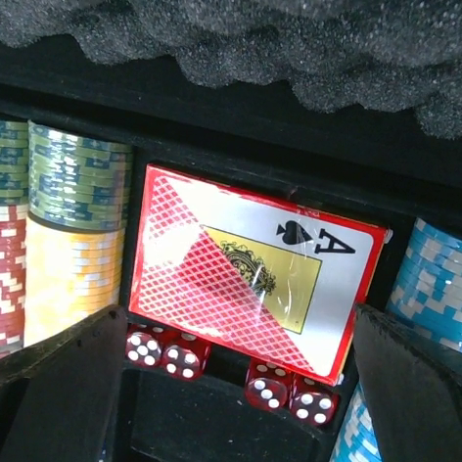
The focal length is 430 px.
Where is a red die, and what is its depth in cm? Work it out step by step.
Pixel: (267, 387)
Opposite edges: (261, 409), (274, 365)
Span in pixels = sqrt((274 - 261)**2 + (409 - 365)**2) = 46 px
Actual span ~ 2.0 cm
Depth = focal length * actual span / span in pixels = 430 * 2.0 / 46 = 18.7 cm
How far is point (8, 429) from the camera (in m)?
0.071
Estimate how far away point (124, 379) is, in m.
0.201
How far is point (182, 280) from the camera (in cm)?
17.0
